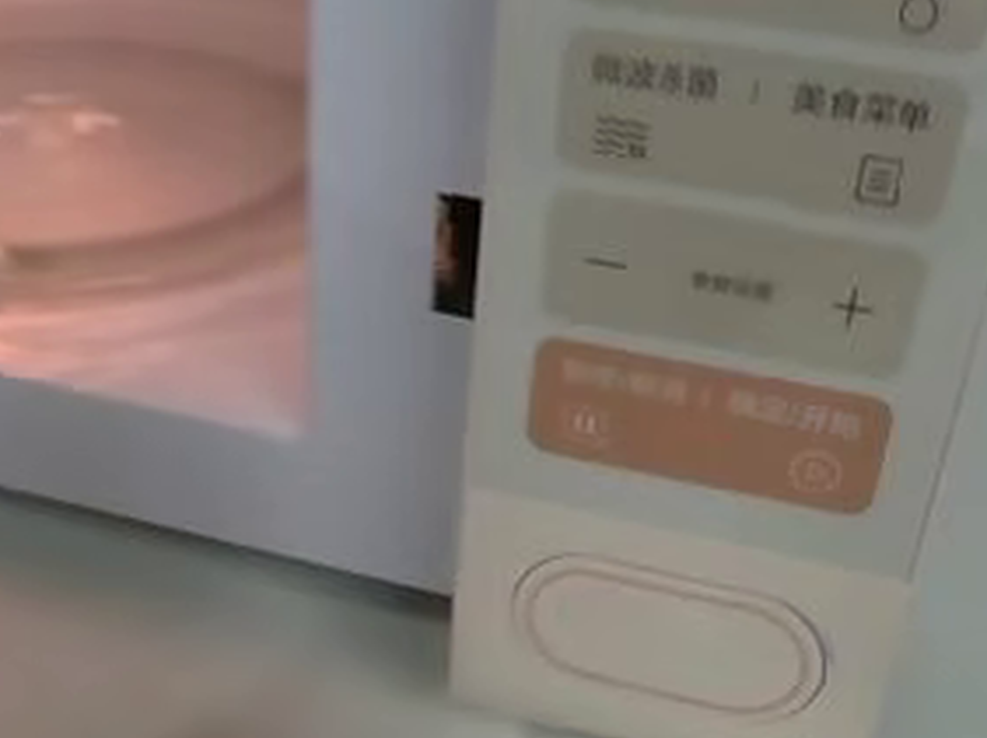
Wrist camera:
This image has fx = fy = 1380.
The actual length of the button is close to 6 centimeters.
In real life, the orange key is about 6 centimeters long.
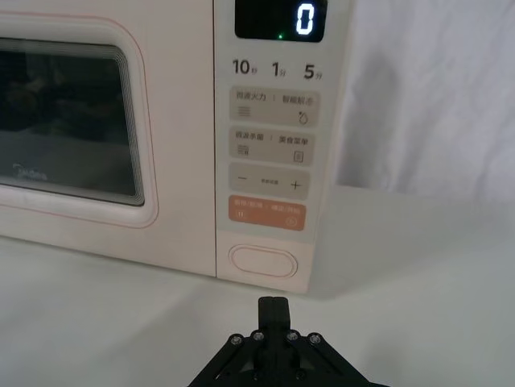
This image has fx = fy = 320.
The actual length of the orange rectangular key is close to 6 centimeters.
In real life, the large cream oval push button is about 6 centimeters long.
